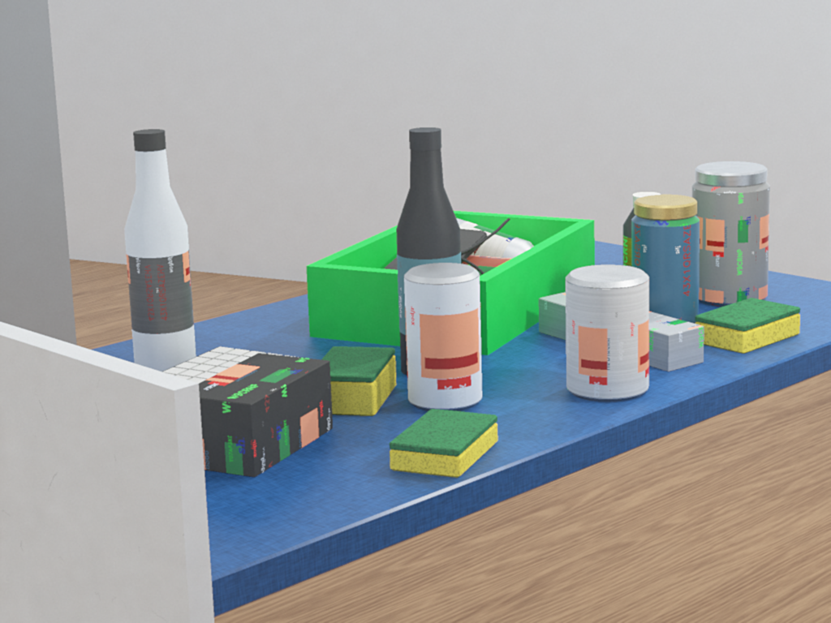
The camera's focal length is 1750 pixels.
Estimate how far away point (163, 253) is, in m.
1.658
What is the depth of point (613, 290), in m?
1.527
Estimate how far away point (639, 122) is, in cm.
425.7
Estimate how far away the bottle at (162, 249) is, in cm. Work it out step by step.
Real size ≈ 5.9 cm
Edges: (126, 252), (188, 247)
Size in pixels = √((188 - 126)² + (252 - 247)²) = 62 px
Distance = focal length × real size / size in pixels = 1750 × 5.9 / 62 = 166.5 cm
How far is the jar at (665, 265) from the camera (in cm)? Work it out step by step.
Real size ≈ 12.0 cm
Edges: (665, 195), (665, 315)
Size in pixels = 315 - 195 = 120 px
Distance = focal length × real size / size in pixels = 1750 × 12.0 / 120 = 175.0 cm
